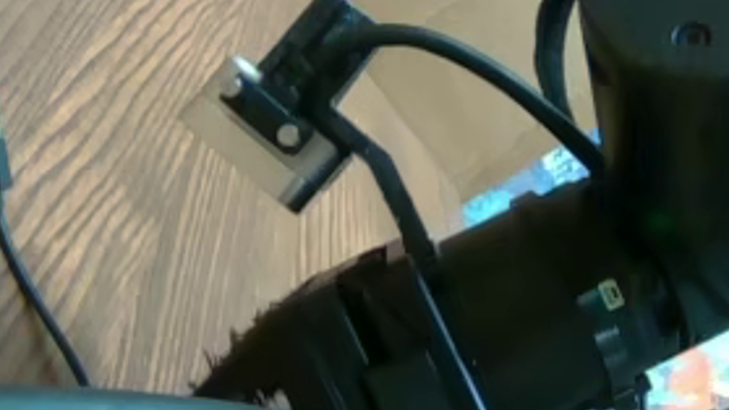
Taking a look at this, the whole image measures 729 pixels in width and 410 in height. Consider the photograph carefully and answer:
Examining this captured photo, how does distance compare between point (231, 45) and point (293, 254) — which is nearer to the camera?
point (293, 254)

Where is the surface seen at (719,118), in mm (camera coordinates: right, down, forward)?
(67, -16, 156)

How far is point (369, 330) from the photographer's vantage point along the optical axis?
0.19m

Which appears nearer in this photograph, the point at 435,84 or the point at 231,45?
the point at 231,45

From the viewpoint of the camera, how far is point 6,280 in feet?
0.97

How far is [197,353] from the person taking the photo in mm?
366

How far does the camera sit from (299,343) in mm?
188

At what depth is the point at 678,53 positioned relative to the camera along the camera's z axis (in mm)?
151

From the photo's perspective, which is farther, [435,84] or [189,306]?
[435,84]

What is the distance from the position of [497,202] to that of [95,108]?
0.67 m

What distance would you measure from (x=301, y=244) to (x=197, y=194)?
98 millimetres

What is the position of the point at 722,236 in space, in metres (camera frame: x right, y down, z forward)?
(0.083, 0.007, 0.189)

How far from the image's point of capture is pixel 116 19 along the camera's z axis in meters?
0.47

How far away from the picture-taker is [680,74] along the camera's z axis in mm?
150

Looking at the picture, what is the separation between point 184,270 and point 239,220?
0.08m

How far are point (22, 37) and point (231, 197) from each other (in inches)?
5.42

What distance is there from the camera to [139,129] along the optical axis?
16.92 inches

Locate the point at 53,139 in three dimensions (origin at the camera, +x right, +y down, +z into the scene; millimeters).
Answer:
(-128, -27, 364)

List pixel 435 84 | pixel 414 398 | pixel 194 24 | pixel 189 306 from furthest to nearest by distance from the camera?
1. pixel 435 84
2. pixel 194 24
3. pixel 189 306
4. pixel 414 398

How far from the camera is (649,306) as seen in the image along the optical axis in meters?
0.21

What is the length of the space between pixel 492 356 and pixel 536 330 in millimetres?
13

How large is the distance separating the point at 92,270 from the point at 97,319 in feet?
0.08

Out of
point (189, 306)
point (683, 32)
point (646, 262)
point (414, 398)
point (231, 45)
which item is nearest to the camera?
point (683, 32)
